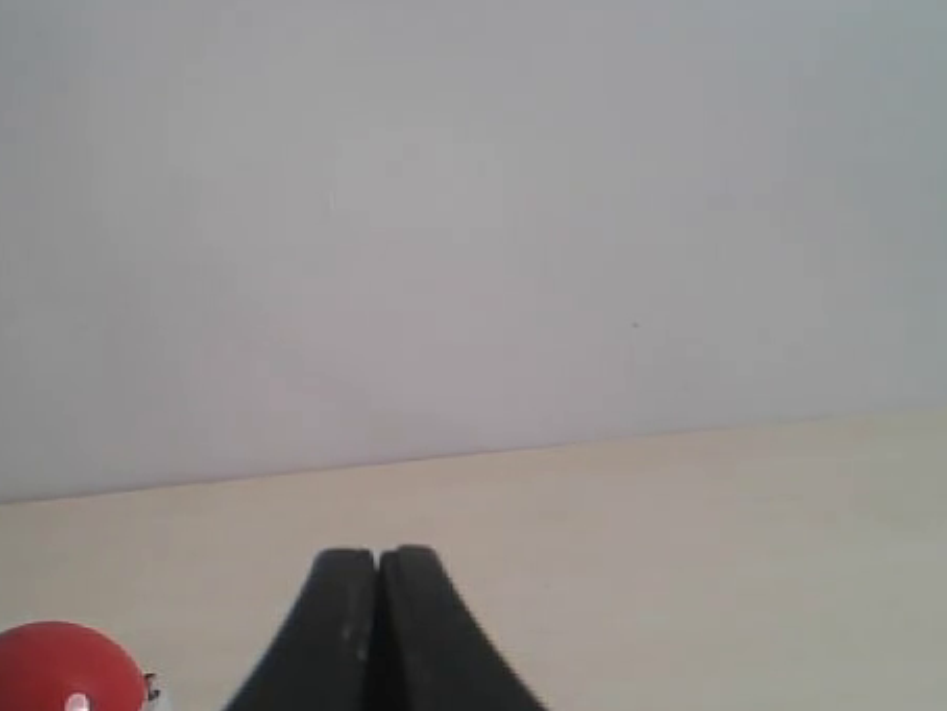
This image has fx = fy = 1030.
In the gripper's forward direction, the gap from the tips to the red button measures 237 mm.
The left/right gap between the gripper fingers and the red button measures 127 mm left.
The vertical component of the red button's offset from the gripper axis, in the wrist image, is 205 mm down.
